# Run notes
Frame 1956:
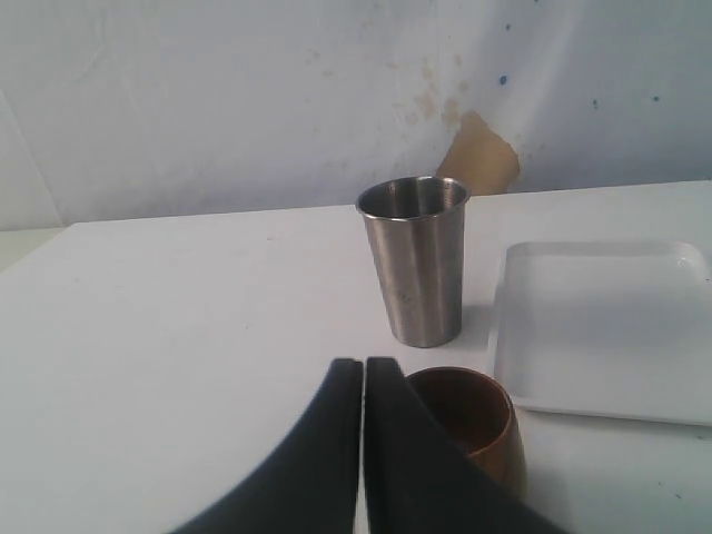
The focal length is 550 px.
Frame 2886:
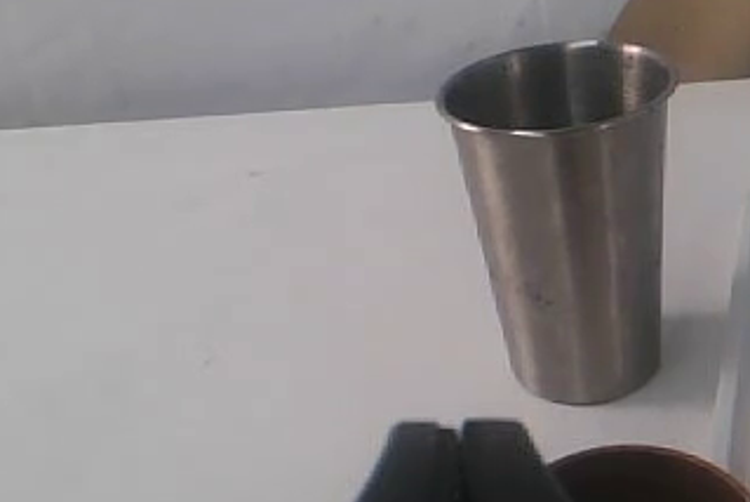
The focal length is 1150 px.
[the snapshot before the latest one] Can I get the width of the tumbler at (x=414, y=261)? 0.066m
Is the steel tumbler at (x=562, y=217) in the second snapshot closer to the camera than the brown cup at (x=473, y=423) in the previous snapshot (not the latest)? No
